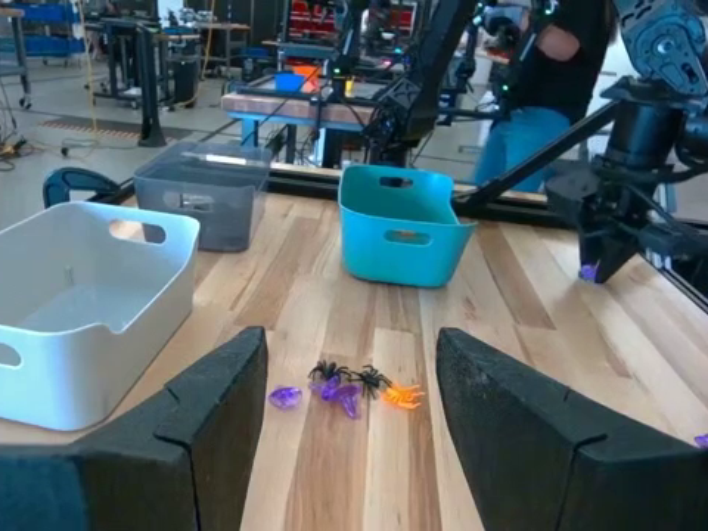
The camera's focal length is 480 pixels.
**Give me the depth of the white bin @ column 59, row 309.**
401mm

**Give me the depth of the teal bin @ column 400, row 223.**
475mm

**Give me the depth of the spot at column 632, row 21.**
476mm

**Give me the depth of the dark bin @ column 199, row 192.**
498mm

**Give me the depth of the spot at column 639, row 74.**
482mm

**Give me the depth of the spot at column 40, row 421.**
284mm

